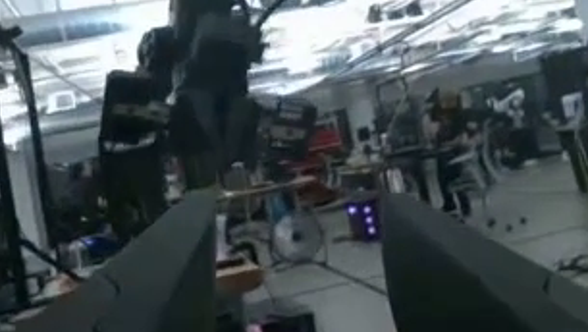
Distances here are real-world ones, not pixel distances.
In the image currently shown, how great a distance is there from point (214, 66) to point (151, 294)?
0.485 metres

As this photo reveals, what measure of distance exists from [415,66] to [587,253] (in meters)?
2.012

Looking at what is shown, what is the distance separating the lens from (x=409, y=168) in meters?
5.327

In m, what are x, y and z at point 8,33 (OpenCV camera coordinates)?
(-0.989, -0.456, 2.053)

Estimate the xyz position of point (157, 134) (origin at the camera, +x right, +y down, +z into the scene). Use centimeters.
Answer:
(-11.8, -2.7, 52.9)

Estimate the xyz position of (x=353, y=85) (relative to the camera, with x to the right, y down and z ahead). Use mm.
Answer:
(490, -686, 5379)

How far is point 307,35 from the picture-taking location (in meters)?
5.291

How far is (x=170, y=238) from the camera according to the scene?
8.5cm

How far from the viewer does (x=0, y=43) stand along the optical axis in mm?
2005

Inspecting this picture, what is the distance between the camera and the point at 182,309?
79mm

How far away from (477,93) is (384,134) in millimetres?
813

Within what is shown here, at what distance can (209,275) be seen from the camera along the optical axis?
4.15 inches

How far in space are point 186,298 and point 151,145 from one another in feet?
1.528

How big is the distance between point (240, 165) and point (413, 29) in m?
5.065

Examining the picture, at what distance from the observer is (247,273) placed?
2.106 m

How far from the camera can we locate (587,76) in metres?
3.738

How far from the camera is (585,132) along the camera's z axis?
12.213ft

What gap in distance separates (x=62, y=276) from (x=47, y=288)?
0.314 ft
